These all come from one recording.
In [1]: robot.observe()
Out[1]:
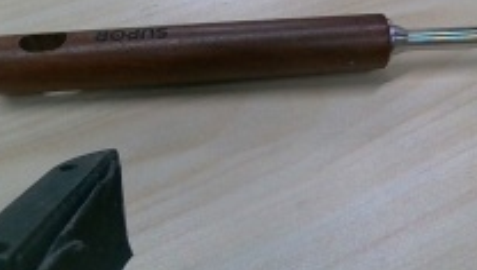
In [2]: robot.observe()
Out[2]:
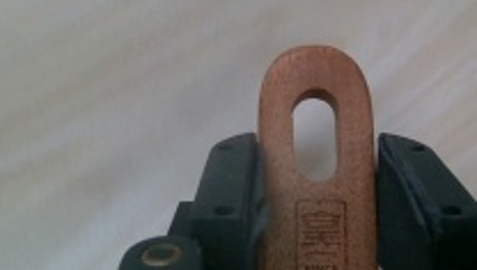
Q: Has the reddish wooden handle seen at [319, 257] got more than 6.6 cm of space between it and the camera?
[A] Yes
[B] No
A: A
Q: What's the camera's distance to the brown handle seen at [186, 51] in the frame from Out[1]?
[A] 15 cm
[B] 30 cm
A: A
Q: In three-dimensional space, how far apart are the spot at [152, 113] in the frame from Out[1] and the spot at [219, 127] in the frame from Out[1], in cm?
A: 2 cm
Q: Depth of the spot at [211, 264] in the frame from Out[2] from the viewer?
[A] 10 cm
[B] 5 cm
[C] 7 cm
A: C
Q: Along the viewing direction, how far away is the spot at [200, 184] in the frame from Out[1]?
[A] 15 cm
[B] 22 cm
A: A
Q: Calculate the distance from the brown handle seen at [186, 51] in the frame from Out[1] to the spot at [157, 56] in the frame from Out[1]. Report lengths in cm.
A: 1 cm
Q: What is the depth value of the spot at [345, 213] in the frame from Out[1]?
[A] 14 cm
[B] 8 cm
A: A
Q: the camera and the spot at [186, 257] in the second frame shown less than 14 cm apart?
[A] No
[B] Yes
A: B
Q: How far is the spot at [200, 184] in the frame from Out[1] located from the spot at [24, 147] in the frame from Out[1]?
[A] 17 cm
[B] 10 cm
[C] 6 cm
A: C
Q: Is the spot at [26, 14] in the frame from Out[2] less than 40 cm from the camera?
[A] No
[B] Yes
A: B
